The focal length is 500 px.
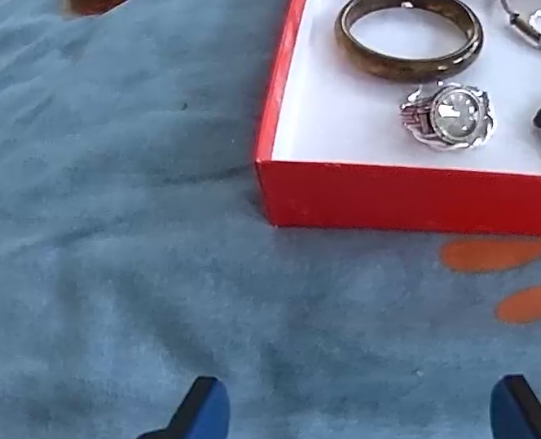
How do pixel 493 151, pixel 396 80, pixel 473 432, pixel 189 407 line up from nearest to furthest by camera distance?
1. pixel 189 407
2. pixel 473 432
3. pixel 493 151
4. pixel 396 80

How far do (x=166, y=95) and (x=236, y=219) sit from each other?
3.24 inches

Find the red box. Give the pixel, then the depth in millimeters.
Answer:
(514, 200), 149 millimeters

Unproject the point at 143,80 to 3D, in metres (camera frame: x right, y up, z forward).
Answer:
(-0.065, 0.070, 0.241)

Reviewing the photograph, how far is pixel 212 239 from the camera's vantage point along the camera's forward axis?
0.605 ft

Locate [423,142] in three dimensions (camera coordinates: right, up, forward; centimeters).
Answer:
(6.2, 3.2, 19.9)

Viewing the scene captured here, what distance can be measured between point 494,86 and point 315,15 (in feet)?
0.328

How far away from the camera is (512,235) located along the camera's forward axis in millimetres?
167

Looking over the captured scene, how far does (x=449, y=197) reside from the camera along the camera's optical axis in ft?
0.506

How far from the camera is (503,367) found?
145 millimetres

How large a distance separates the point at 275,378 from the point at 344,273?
0.140ft

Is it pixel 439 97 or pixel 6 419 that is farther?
pixel 439 97

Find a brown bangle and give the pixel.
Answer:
(408, 35)

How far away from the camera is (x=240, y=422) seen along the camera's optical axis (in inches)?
6.06

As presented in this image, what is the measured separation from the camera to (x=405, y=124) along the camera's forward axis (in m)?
0.203

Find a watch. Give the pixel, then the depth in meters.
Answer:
(448,116), 0.197 meters

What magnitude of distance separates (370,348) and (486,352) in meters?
0.039

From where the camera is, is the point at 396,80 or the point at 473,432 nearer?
the point at 473,432

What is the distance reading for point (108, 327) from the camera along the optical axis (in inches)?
6.93

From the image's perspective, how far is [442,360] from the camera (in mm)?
149
